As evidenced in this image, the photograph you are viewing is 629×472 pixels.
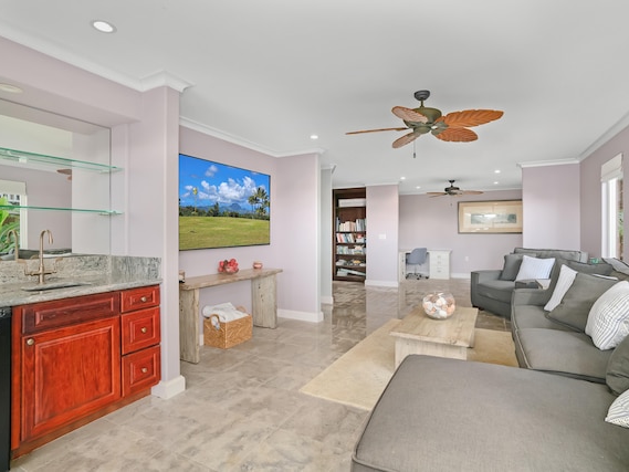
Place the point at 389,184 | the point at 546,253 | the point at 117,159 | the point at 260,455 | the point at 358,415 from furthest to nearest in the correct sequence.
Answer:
the point at 389,184 > the point at 546,253 > the point at 117,159 > the point at 358,415 > the point at 260,455

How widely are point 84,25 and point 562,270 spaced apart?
4039mm

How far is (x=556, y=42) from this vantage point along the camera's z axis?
199 centimetres

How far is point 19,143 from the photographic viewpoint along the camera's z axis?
2.40m

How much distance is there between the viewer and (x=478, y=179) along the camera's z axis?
7073 mm

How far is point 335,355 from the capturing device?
3289mm

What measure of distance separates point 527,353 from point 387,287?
5444mm

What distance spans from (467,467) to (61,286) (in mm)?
2547

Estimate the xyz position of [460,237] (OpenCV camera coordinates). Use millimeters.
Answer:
(3871, 29, 8800)

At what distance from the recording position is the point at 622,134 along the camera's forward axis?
3492 millimetres

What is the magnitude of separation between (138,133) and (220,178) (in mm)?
1302

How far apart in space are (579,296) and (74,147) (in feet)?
13.1

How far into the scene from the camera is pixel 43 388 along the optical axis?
195 centimetres

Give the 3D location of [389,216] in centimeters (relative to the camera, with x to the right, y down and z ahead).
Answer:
(172, -45, 763)

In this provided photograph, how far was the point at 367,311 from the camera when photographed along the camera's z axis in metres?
5.18

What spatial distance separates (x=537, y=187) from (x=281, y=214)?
412 cm

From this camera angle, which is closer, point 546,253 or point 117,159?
point 117,159

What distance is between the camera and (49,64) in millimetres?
2185

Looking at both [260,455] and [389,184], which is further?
[389,184]

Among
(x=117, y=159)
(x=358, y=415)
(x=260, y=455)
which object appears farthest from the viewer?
(x=117, y=159)

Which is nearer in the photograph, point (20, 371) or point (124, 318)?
point (20, 371)

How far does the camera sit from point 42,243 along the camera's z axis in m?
2.49

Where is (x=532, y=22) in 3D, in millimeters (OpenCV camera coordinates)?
(1201, -1174, 1814)
